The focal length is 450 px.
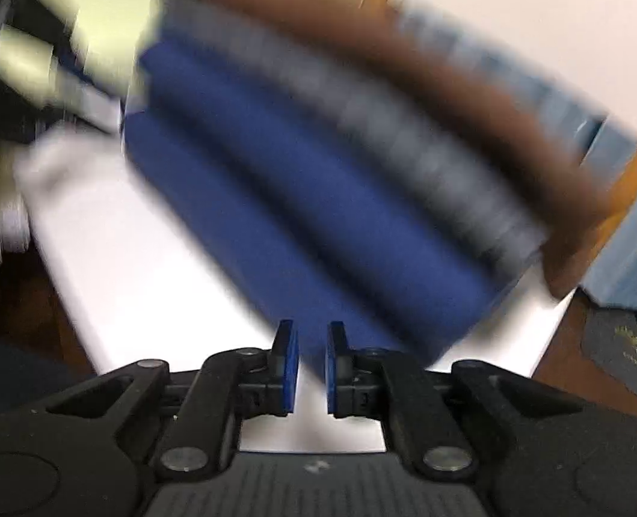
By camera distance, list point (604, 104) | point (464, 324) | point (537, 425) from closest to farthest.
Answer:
point (537, 425) < point (464, 324) < point (604, 104)

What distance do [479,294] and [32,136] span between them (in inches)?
8.82

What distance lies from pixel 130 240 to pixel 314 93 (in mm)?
157

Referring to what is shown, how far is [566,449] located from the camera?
0.057m

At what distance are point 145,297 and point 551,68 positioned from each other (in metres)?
0.422

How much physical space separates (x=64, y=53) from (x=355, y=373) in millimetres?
253

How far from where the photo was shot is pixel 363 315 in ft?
0.682

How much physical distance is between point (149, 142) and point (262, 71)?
0.098 metres

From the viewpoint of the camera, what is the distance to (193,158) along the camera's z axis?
25.4 centimetres

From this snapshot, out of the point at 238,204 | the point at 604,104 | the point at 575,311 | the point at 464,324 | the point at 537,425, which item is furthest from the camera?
the point at 575,311

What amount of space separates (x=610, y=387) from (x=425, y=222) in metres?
1.031

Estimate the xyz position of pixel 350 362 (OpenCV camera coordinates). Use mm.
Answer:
(7, 24, 101)

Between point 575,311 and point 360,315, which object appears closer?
point 360,315

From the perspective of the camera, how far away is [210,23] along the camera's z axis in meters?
0.233

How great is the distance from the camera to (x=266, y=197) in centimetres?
22.6

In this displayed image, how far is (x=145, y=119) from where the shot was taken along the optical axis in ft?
0.885

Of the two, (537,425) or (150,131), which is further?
(150,131)

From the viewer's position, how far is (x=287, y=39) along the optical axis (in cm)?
21.6

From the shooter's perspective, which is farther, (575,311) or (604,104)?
(575,311)

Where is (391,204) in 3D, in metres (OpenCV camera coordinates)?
(0.032, -0.024, 0.193)

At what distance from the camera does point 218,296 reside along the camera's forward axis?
10.41 inches

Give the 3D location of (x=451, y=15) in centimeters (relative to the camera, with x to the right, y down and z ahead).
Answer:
(15.1, -27.3, 43.8)

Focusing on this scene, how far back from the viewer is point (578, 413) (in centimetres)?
6.6
